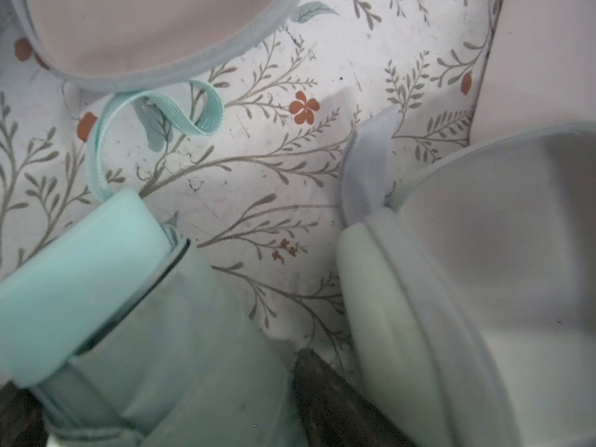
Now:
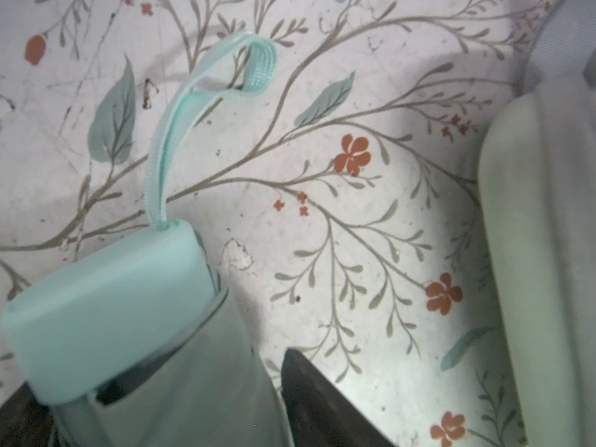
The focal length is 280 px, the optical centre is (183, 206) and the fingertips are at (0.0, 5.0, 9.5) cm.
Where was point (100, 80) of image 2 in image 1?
out of view
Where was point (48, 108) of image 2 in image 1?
out of view
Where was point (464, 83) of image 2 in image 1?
[288, 210]
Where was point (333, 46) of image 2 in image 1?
[153, 191]
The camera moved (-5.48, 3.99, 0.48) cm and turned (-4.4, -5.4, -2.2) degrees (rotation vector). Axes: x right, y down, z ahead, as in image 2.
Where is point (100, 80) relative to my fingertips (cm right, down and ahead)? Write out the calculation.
In image 1: out of view, so can't triangulate
Depth by eye ≈ 8.8 cm
Right of the camera ≈ -2.6 cm
Down from the camera ≈ -3.7 cm
From the fingertips = (right, down, depth) − fingertips = (-2.6, -3.7, 8.8) − (0.0, 5.0, 9.5) = (-2.6, -8.7, -0.7) cm
Between the fingers? no
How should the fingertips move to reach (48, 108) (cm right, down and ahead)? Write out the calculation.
In image 1: out of view, so can't triangulate
Depth by eye ≈ 8.7 cm
Right of the camera ≈ -4.2 cm
Down from the camera ≈ -2.8 cm
From the fingertips = (right, down, depth) − fingertips = (-4.2, -2.8, 8.7) − (0.0, 5.0, 9.5) = (-4.2, -7.8, -0.8) cm
Between the fingers? no
